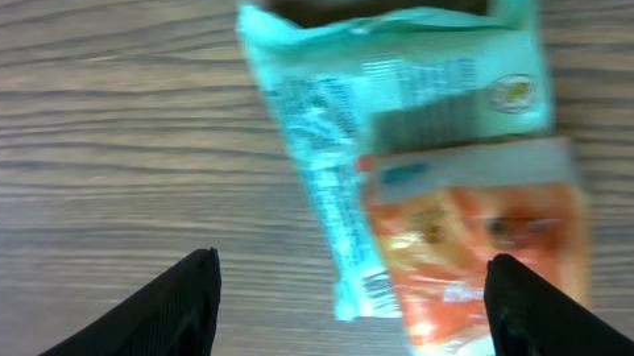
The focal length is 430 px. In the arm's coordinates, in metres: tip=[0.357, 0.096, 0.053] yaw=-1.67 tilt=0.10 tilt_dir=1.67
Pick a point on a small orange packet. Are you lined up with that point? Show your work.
Small orange packet: at (467, 203)
Where the gripper would land: (361, 227)
Gap right in the picture: about 0.025 m
Gap up in the picture: about 0.011 m
Picture right, in the arm's axes = (cos(yaw), sin(yaw)) = (cos(-1.67), sin(-1.67)) = (-0.099, -0.995)
Picture up, in the arm's axes = (-sin(yaw), cos(yaw)) = (0.995, -0.099)
Move = gap right * picture right + gap up * picture up = 0.025 * (-0.099, -0.995) + 0.011 * (0.995, -0.099) = (0.008, -0.026) m
Target = tip + move = (0.357, 0.096) + (0.008, -0.026) = (0.365, 0.070) m
Distance to move = sqrt(0.008^2 + (-0.026)^2) = 0.027 m
Lined up (within 0.02 m)? 0.027 >= 0.02, so no
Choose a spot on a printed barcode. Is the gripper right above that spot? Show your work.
Printed barcode: at (376, 282)
Where the gripper would land: (361, 227)
Gap right in the picture: about 0.003 m
Gap up in the picture: about -0.044 m
Picture right, in the arm's axes = (cos(yaw), sin(yaw)) = (cos(-1.67), sin(-1.67)) = (-0.099, -0.995)
Picture up, in the arm's axes = (-sin(yaw), cos(yaw)) = (0.995, -0.099)
Move = gap right * picture right + gap up * picture up = 0.003 * (-0.099, -0.995) + (-0.044) * (0.995, -0.099) = (-0.044, 0.001) m
Target = tip + move = (0.357, 0.096) + (-0.044, 0.001) = (0.313, 0.097) m
Distance to move = sqrt((-0.044)^2 + 0.001^2) = 0.044 m
Lined up (within 0.02 m)? 0.044 >= 0.02, so no
